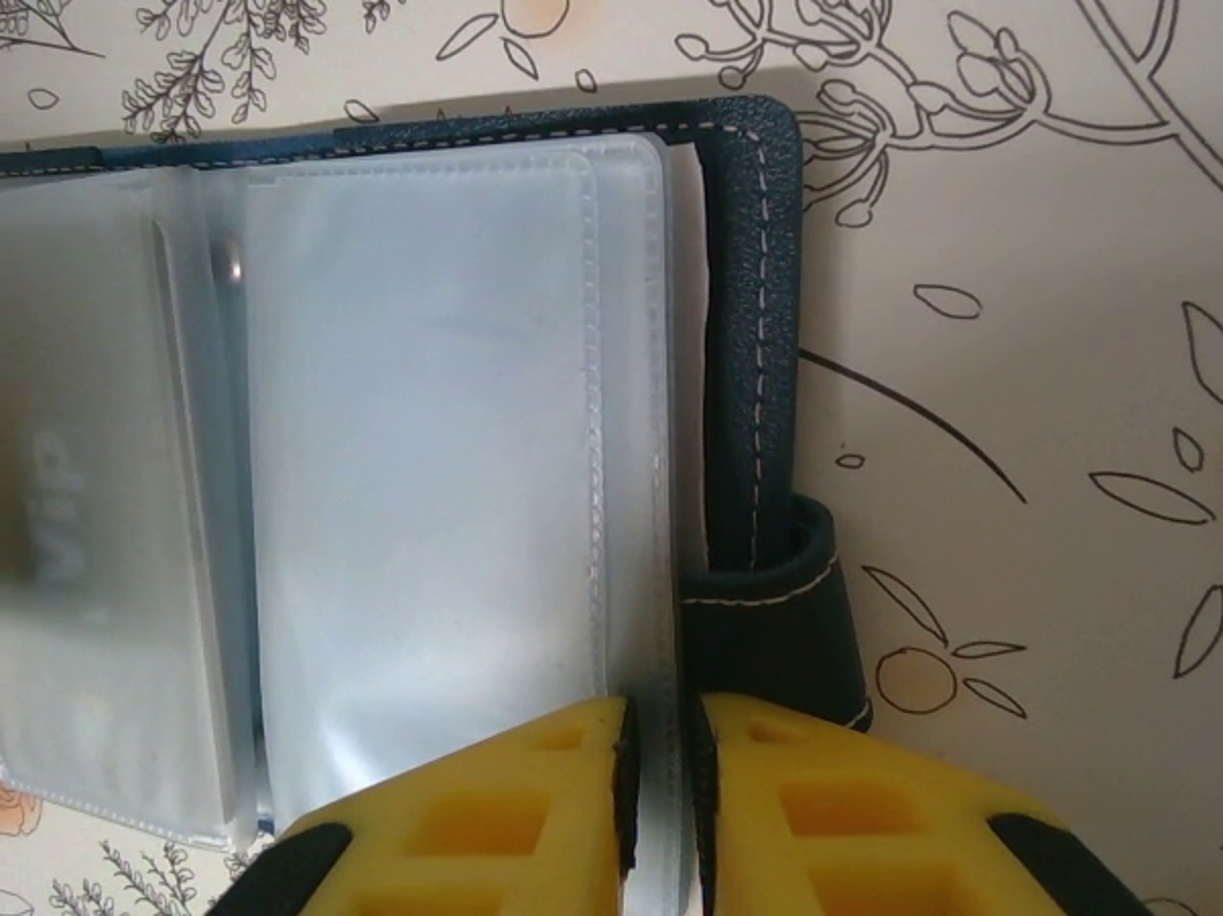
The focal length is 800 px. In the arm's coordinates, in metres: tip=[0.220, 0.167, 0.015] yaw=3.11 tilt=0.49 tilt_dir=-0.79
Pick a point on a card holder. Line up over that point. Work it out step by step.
Card holder: at (742, 348)
Going straight down, the gripper lands at: (666, 730)
Gap right in the image ≈ 0.011 m
Gap up in the image ≈ 0.044 m
Image right, in the arm's axes = (cos(yaw), sin(yaw)) = (cos(3.11), sin(3.11)) = (-1.000, 0.032)
Image up, in the arm's axes = (-sin(yaw), cos(yaw)) = (-0.032, -1.000)
Move = gap right * image right + gap up * image up = 0.011 * (-1.000, 0.032) + 0.044 * (-0.032, -1.000) = (-0.012, -0.044) m
Goal = tip + move = (0.220, 0.167) + (-0.012, -0.044) = (0.208, 0.123) m
Distance to move = sqrt((-0.012)^2 + (-0.044)^2) = 0.046 m
Lined up to begin with (within 0.02 m)? 0.046 >= 0.02, so no
